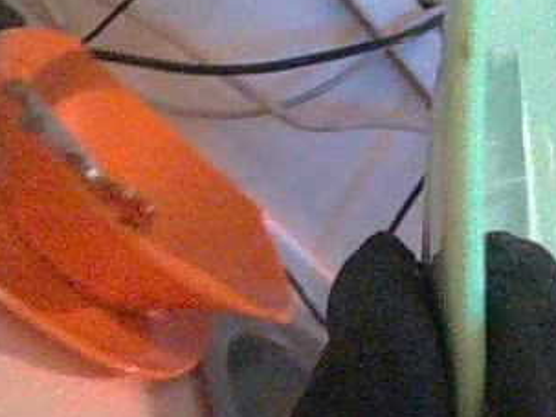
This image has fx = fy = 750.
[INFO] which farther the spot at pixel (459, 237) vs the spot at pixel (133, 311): The spot at pixel (133, 311)
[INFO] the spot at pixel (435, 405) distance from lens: 6.4 centimetres
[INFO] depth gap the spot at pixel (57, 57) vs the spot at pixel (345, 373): 34.5 centimetres
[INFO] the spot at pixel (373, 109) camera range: 58.6 centimetres
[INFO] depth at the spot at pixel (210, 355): 43.1 centimetres
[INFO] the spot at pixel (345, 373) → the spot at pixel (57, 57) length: 37.8 centimetres
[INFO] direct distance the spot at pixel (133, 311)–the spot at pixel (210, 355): 7.5 centimetres
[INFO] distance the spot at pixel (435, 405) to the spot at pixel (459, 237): 2.0 centimetres
